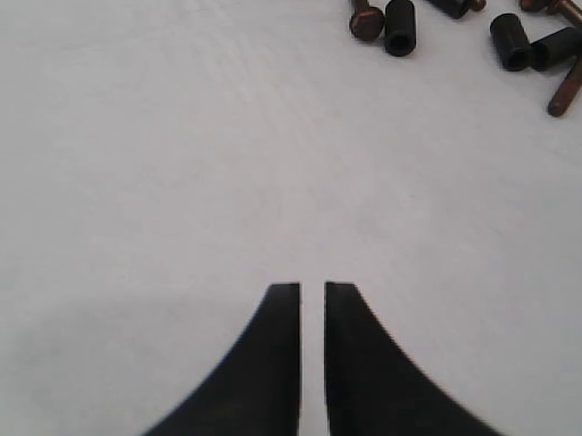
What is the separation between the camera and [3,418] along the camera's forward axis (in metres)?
0.172

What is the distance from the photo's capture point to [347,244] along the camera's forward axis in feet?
0.738

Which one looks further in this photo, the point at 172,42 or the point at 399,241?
the point at 172,42

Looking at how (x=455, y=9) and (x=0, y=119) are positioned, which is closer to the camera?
(x=0, y=119)

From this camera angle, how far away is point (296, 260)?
217mm

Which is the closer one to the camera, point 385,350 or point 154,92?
point 385,350

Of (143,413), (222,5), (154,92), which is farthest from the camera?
(222,5)

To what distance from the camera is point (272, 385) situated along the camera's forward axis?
8.0 cm

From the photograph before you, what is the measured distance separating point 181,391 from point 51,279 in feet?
0.196

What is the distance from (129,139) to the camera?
0.239 metres

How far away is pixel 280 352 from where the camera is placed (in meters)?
0.089

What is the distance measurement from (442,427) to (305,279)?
0.145 metres

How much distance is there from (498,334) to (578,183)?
0.330 ft

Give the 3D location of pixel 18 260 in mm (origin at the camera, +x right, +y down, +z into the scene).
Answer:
(-94, 14, 200)

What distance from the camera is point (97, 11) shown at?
0.931ft

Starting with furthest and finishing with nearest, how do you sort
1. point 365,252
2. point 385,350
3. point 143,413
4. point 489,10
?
1. point 489,10
2. point 365,252
3. point 143,413
4. point 385,350

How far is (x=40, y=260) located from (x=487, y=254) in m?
0.172

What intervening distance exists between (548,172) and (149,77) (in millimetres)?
196

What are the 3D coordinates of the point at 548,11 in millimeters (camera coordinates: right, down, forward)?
(166, -133, 352)

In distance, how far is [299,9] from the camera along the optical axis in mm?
313

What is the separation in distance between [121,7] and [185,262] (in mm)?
157

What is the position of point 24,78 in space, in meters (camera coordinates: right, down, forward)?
(-0.118, -0.062, 0.250)

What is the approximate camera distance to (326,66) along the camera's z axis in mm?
287
